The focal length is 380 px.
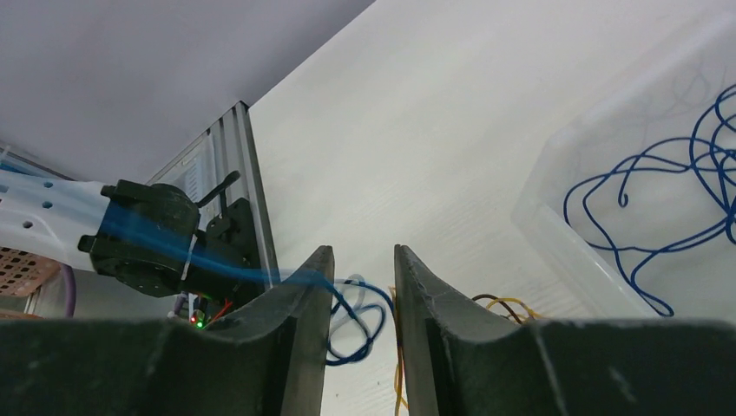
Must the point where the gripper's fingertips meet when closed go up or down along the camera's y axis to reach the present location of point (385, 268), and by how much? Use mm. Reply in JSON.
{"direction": "down", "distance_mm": 34}

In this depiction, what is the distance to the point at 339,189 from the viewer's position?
0.39m

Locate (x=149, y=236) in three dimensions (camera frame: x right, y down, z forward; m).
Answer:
(-0.178, 0.022, 0.306)

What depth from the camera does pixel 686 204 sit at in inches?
8.80

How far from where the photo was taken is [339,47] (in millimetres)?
511

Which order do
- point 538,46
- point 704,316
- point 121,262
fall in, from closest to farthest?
point 704,316, point 121,262, point 538,46

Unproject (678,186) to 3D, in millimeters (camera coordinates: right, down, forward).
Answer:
(193, -14, 229)

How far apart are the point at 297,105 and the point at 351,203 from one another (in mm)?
203

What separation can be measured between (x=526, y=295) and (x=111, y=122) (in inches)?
24.50

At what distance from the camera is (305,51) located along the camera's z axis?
58.1 centimetres

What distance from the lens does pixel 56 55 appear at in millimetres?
485

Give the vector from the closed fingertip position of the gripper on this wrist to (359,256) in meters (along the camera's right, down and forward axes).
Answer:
(-0.004, 0.026, 0.193)

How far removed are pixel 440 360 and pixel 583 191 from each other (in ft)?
0.77

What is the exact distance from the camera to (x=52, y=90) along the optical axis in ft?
1.68

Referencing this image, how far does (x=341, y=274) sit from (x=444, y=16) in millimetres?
309

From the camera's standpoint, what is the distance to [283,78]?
23.78 inches

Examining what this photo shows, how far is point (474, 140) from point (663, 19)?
0.16m

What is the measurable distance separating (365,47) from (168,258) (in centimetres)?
34.3

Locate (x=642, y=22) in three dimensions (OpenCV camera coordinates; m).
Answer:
(0.217, -0.146, 0.291)

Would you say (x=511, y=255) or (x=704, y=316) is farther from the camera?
(x=511, y=255)

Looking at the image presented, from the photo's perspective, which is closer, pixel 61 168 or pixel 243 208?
pixel 243 208

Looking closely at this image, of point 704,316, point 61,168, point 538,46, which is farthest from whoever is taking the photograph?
point 61,168

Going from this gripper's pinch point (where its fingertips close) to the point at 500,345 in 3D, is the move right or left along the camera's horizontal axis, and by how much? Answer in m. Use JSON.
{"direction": "right", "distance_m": 0.016}

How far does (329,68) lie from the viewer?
1.650 feet

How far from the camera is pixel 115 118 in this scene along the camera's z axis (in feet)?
1.86

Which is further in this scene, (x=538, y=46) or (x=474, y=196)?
(x=538, y=46)

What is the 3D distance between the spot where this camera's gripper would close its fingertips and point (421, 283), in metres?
0.05
